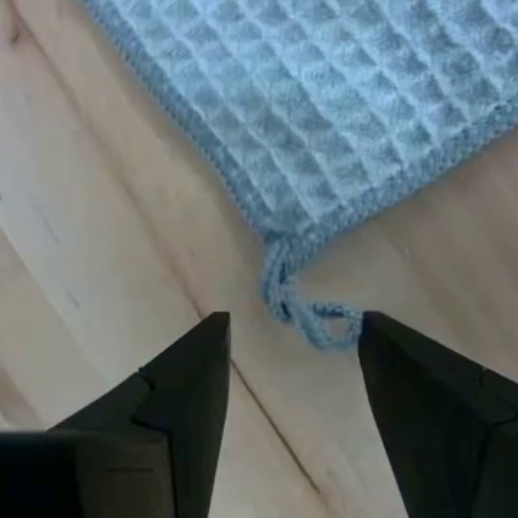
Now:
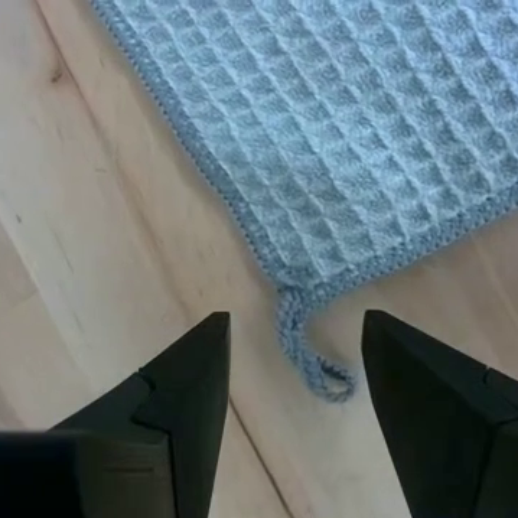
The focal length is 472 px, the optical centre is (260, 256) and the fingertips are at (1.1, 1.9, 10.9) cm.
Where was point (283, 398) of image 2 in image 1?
[283, 356]
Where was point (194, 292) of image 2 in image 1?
[184, 253]
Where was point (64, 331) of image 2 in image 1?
[59, 308]
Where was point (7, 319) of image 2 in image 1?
[3, 301]
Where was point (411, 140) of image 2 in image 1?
[402, 52]
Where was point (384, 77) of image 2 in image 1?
out of view
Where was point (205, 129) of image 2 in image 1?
[172, 69]
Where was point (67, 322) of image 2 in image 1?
[61, 299]
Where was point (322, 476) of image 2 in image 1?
[336, 435]
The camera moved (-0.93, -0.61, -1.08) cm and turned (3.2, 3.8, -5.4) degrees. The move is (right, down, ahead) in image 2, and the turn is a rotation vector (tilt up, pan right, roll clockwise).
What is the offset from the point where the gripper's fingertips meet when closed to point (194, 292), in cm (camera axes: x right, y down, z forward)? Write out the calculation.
Same point in image 1: (184, 253)
Lens distortion: small
With the camera's turn undone = (184, 253) rotated by (-3.2, -3.8, 5.4) degrees = (151, 271)
Disparity in x = 151 - 194 = -43 px
Pixels from centre = 151 - 260 = -109 px
Depth = (focal length × move right - pixels from centre × move ahead) / disparity = (472 × (-0.93) - (-109) × (-1.08)) / (-43) = (-438.96 - 117.72) / (-43) = -556.68 / (-43) = 12.9 cm
Right of the camera = (x - centre x) × depth / focal length = (194 - 260) × 12.9 / 472 = -1.8 cm
Down from the camera = (y - centre y) × depth / focal length = (292 - 256) × 12.9 / 472 = 1.0 cm
From the fingertips = (right, down, depth) - fingertips = (-1.8, 1.0, 12.9) - (1.1, 1.9, 10.9) = (-2.9, -0.9, 2.0) cm
Between the fingers? no
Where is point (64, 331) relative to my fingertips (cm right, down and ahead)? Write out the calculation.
Same point in image 1: (59, 308)
Lens distortion: small
With the camera's turn undone = (59, 308) rotated by (-3.2, -3.8, 5.4) degrees = (14, 315)
Disparity in x = 14 - 64 = -50 px
Pixels from centre = 14 - 260 = -246 px
Depth = (focal length × move right - pixels from centre × move ahead) / disparity = (472 × (-0.93) - (-246) × (-1.08)) / (-50) = (-438.96 - 265.68) / (-50) = -704.64 / (-50) = 14.1 cm
Right of the camera = (x - centre x) × depth / focal length = (64 - 260) × 14.1 / 472 = -5.9 cm
Down from the camera = (y - centre y) × depth / focal length = (331 - 256) × 14.1 / 472 = 2.2 cm
From the fingertips = (right, down, depth) - fingertips = (-5.9, 2.2, 14.1) - (1.1, 1.9, 10.9) = (-7.0, 0.3, 3.2) cm
Between the fingers? no
